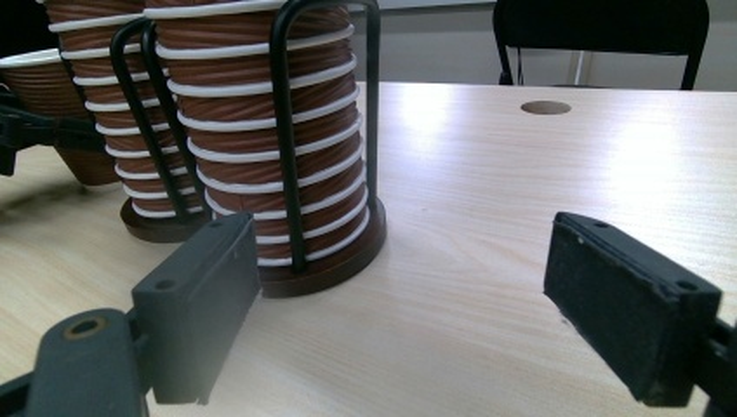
Q1. How far does the camera sit from pixel (482,374)? Measure in millimetres.
A1. 146 mm

Q2. What's the camera's distance to pixel (385,310)? Measure in millimetres.
A2. 179 mm

Q3. hey which is further back, pixel (654,233) or pixel (617,98)
A3. pixel (617,98)

